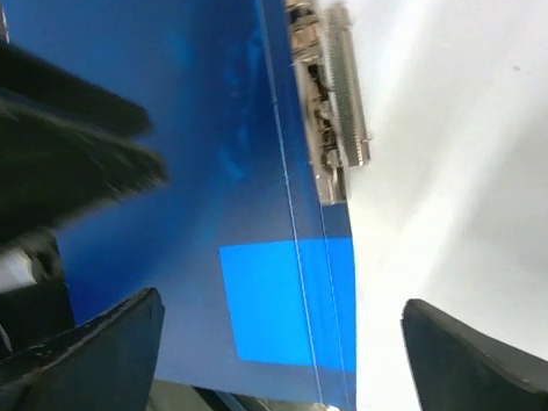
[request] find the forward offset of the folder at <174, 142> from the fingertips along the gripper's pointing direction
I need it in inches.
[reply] Approximately 6.3 inches
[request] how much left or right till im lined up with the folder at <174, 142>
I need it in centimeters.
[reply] 6.7 centimeters to the left
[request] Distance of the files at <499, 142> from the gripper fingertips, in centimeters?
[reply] Approximately 9.9 centimeters
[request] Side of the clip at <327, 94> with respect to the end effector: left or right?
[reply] Right
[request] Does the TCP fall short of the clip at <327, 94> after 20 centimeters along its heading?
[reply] No
